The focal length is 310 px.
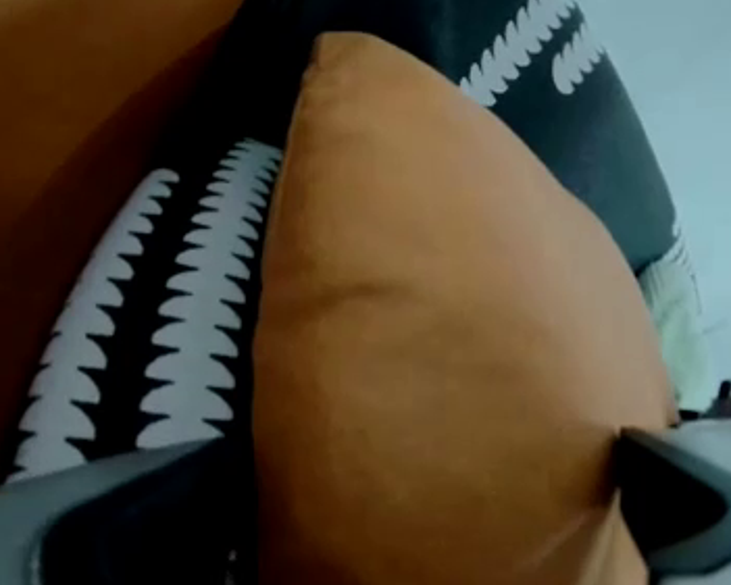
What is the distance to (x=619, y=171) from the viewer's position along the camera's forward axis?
1.273 feet

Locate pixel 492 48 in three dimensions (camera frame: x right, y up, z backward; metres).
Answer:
(0.124, 0.262, -0.264)

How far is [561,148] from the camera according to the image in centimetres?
35.4

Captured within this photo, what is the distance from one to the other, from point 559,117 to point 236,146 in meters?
0.385

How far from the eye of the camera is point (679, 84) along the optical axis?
0.980ft

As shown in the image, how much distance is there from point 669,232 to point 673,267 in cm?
10.2

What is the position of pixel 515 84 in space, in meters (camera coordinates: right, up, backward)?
(0.163, 0.242, -0.292)

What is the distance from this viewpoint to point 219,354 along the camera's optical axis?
190 mm

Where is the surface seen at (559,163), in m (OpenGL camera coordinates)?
(0.265, 0.184, -0.365)

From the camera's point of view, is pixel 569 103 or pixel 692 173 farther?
pixel 692 173

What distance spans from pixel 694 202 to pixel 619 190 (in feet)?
1.189

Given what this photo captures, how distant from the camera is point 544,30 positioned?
25.4 cm

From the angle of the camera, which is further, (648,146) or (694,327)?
(694,327)

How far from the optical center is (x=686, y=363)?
1.388 ft

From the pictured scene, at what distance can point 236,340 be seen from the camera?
199 mm

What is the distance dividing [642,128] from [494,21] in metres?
0.322

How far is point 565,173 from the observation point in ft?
1.232

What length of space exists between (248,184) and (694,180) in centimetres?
84.6

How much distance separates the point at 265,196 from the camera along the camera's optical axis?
268mm

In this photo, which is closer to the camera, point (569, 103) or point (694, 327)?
point (569, 103)
